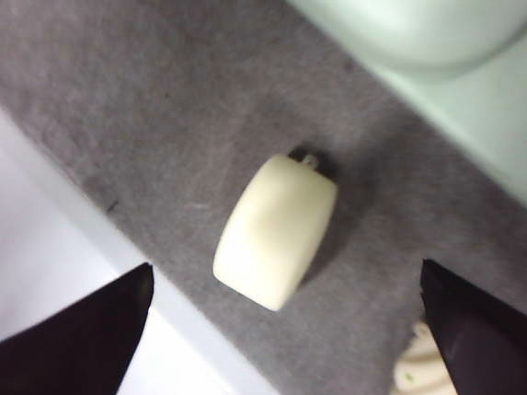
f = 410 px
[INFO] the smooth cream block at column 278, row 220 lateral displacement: left by 0.4 centimetres
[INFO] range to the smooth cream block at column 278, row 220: 15.9 centimetres
